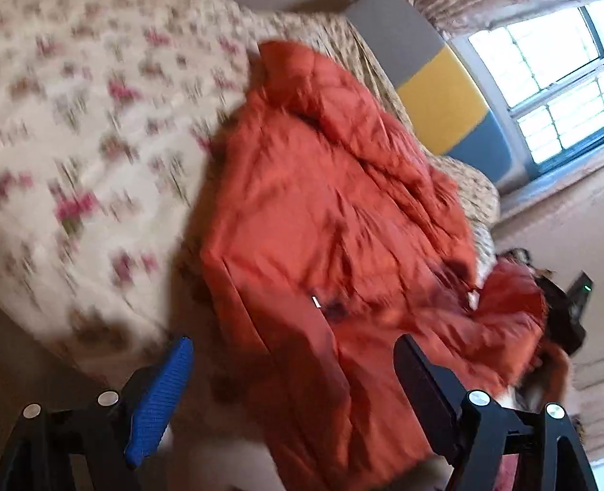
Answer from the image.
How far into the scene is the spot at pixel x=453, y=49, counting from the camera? Approximately 112.8 cm.
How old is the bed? Can't tell from the photo.
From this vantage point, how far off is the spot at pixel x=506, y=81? 128.0 cm from the camera.
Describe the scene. A puffy orange-red garment is spread over the edge of a bed with a floral cover, and a hand holding a dark device is lifting part of it on the right. Behind the bed are a panel with grey, yellow and blue sections and a bright window with a curtain. Black gripper fingers show along the bottom edge.
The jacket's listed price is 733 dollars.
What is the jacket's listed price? The jacket's listed price is 733 dollars.
